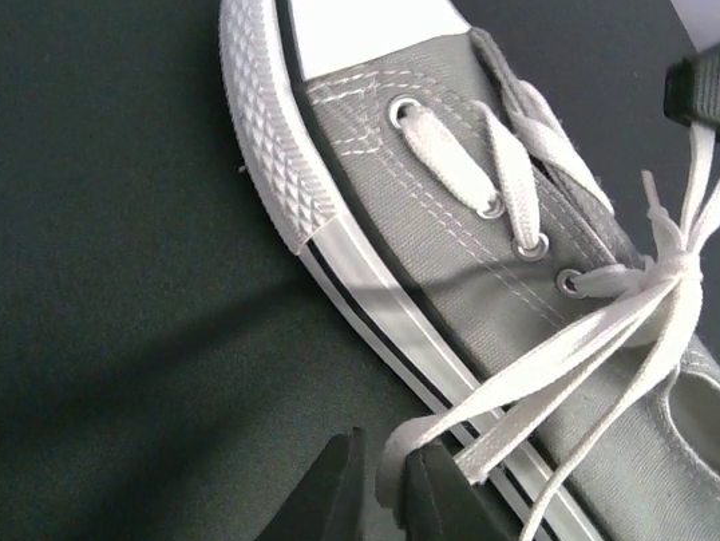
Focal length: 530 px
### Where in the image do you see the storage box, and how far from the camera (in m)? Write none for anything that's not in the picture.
none

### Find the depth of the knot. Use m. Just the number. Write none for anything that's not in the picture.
0.120

